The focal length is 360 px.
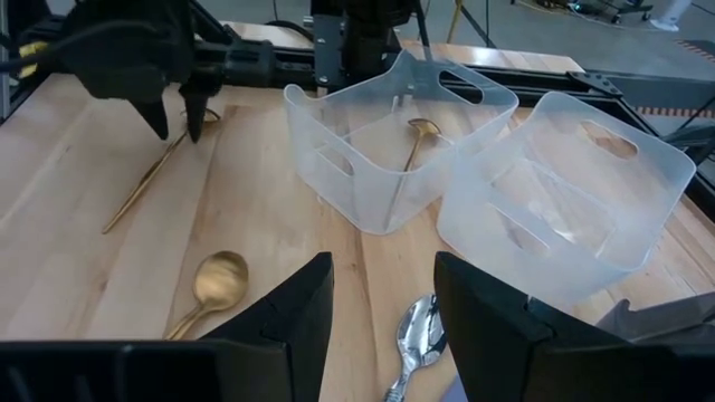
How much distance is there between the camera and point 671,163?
31.7cm

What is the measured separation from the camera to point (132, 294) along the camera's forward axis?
24.7 centimetres

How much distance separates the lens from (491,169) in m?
0.380

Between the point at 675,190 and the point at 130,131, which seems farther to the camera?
the point at 130,131

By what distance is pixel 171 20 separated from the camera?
0.733 ft

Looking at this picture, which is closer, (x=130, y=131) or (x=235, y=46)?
(x=235, y=46)

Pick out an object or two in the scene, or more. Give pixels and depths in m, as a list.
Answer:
- silver spoon (416,334): 0.247 m

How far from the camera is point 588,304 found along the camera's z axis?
0.292 meters

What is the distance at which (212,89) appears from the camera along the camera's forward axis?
11.60 inches

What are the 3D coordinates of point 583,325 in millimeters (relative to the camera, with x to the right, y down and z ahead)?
(41, 22, 64)

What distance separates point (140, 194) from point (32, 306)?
108 mm

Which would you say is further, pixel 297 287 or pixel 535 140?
pixel 535 140

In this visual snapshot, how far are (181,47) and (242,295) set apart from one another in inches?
6.52

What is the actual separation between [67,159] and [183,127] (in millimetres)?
103

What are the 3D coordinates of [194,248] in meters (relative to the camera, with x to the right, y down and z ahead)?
(-0.123, 0.035, 0.278)

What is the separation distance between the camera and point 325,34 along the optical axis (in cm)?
50.6

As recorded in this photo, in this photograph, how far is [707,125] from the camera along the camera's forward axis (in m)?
0.432

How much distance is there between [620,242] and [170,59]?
0.409m
